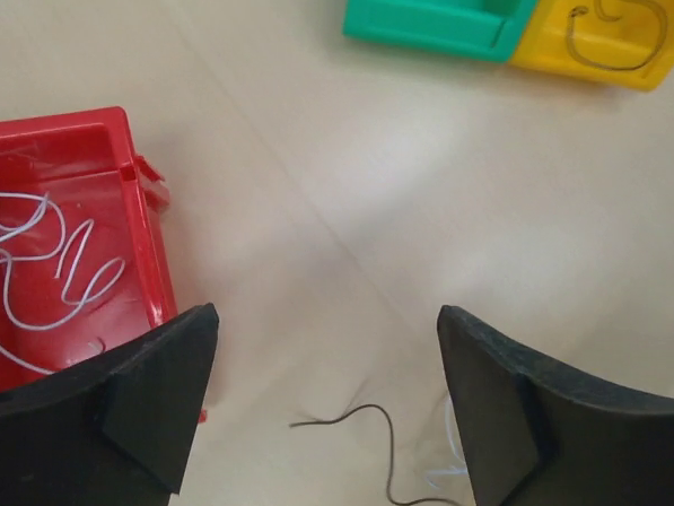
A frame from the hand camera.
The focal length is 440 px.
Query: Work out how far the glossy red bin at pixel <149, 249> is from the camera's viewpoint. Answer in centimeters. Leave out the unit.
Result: 22.2
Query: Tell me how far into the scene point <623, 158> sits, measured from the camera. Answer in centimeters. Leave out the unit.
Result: 35.1
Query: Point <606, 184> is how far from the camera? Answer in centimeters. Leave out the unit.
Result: 34.8
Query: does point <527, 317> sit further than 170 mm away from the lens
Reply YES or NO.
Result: YES.
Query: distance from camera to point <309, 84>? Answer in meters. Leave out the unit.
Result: 0.317
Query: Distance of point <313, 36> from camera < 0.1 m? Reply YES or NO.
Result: NO.
